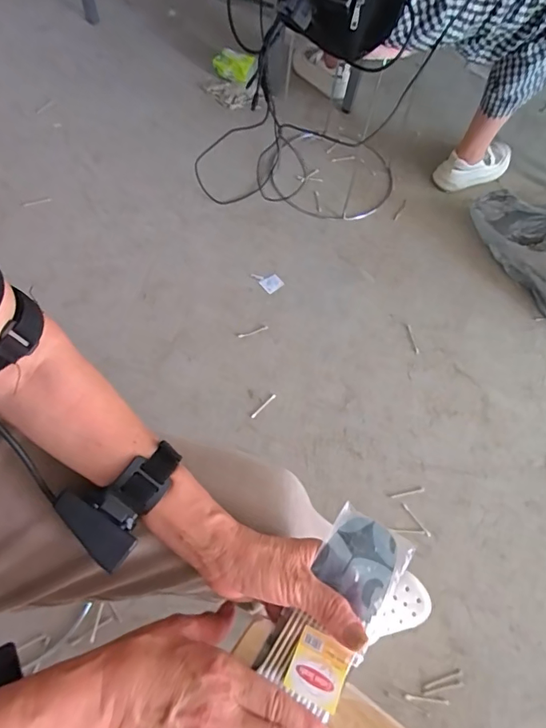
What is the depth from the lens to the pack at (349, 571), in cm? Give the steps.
Edge pixels: (401, 536), (295, 699)
Physical span across the line of sight ≈ 15.1 cm
Apparent span = √((401 - 295)² + (699 - 536)²) = 194 px
Focal length ≈ 440 px
Distance from the camera = focal length × physical span / apparent span = 440 × 15.1 / 194 = 34.2 cm
